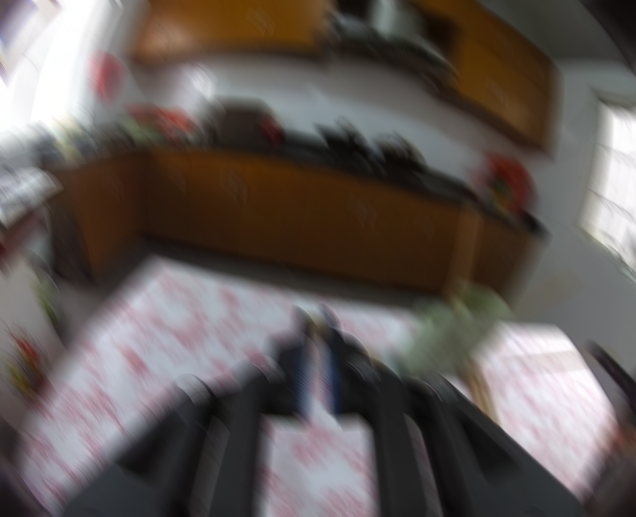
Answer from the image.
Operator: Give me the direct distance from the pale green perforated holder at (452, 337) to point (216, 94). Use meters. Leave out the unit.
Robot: 2.11
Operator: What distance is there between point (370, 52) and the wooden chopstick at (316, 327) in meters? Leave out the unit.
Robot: 1.77
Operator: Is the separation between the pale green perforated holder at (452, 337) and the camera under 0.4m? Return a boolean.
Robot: true
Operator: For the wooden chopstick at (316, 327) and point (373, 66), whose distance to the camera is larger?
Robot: point (373, 66)
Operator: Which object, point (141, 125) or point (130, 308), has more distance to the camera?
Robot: point (141, 125)
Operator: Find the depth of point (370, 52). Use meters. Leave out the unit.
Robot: 1.17
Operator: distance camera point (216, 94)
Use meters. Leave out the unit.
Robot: 1.51
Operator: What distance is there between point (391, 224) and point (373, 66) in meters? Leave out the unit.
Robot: 1.24
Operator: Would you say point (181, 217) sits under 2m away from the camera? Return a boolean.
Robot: true
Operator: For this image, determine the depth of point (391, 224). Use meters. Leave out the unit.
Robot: 1.40
